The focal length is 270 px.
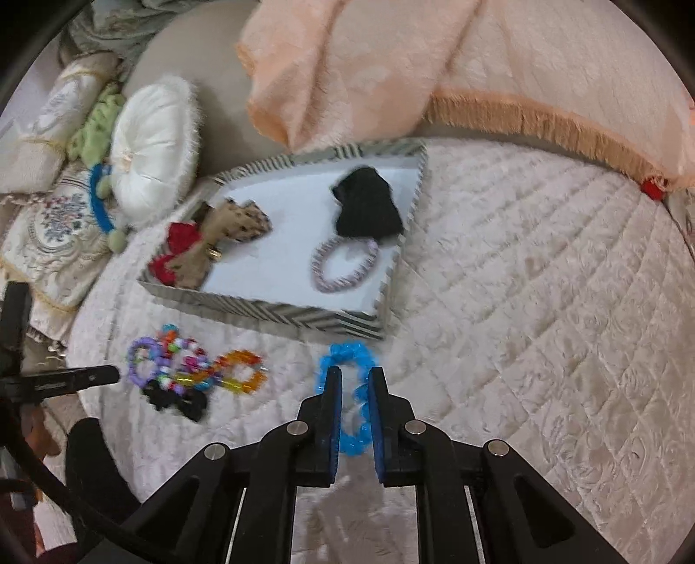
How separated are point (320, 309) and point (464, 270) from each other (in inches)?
4.37

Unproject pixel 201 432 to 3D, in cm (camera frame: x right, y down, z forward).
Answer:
(-11.3, 9.5, 16.7)

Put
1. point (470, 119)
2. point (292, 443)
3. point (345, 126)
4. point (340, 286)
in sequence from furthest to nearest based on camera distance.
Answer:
point (345, 126)
point (470, 119)
point (340, 286)
point (292, 443)

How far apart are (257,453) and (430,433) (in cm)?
5.2

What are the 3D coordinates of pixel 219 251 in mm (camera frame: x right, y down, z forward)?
(-149, -64, 277)

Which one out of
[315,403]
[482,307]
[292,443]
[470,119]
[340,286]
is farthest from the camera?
[470,119]

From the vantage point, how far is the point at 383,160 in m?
0.280

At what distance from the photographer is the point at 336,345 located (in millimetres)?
172

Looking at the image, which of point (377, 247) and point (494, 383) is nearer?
point (494, 383)

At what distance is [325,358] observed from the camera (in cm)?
17.3

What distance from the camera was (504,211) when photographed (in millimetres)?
206

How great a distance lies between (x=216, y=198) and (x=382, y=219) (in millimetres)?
315

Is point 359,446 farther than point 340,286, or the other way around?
point 340,286

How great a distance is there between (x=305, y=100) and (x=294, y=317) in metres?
0.359

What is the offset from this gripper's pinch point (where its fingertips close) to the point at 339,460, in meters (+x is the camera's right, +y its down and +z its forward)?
(-0.007, 0.050, 0.007)

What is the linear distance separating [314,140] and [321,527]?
48.8 centimetres

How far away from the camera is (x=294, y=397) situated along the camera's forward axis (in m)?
0.168

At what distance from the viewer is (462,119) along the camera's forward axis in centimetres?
26.6

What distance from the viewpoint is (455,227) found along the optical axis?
0.212 metres

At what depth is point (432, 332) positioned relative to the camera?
0.549 feet

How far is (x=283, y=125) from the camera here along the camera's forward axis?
380 millimetres

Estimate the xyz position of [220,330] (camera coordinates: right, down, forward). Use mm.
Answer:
(-116, 21, 223)

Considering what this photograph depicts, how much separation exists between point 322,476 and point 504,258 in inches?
7.63

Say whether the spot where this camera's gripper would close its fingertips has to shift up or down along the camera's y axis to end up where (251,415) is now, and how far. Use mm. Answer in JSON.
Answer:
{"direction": "down", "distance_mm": 38}

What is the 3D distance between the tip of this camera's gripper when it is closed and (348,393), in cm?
3.3

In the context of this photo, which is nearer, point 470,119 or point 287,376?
point 287,376

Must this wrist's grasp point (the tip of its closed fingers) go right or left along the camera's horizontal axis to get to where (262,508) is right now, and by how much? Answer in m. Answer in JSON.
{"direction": "left", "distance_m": 0.021}
